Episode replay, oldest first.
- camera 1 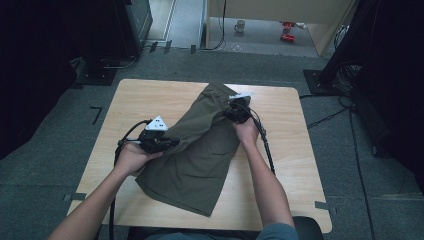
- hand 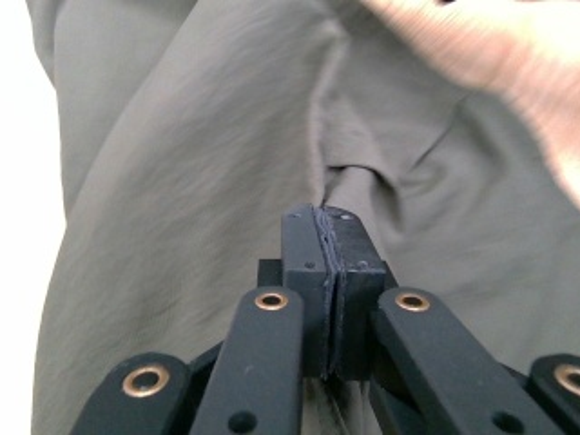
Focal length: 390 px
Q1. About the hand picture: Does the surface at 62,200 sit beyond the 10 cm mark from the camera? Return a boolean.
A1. True

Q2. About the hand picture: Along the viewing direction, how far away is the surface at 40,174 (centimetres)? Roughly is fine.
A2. Roughly 21 cm.

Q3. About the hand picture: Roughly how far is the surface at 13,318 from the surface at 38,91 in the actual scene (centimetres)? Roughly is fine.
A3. Roughly 14 cm.

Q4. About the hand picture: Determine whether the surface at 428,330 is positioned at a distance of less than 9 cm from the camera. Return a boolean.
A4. True

